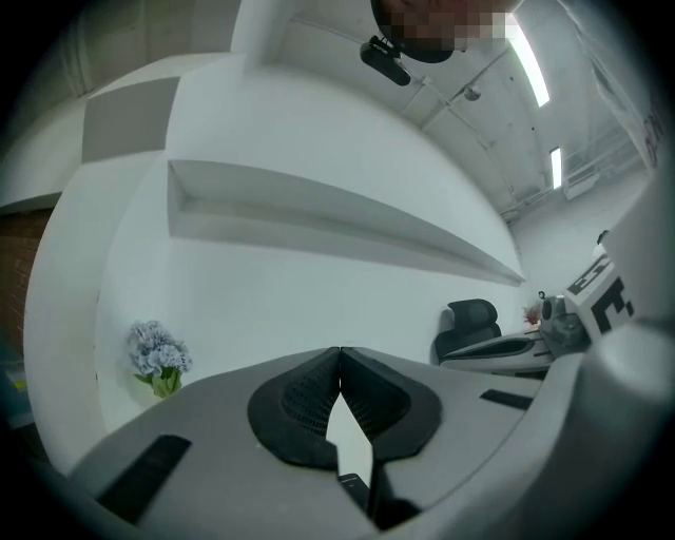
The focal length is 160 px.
which is nearer, the spot at pixel (434, 207) or the spot at pixel (205, 331) -> the spot at pixel (205, 331)
Say the depth of the spot at pixel (223, 264). (in cm) -> about 38.9 cm
Out of the spot at pixel (273, 130) and the spot at pixel (481, 262), which is closer in? -> the spot at pixel (273, 130)
